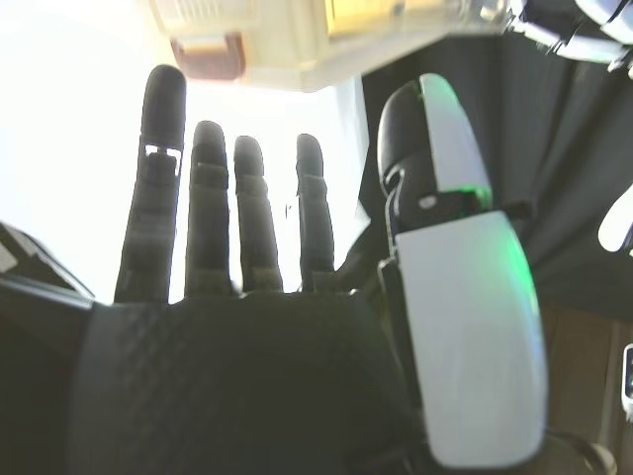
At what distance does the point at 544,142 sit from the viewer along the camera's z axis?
2.369 ft

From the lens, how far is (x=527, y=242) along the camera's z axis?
90.2cm

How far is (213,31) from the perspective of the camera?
0.627 feet
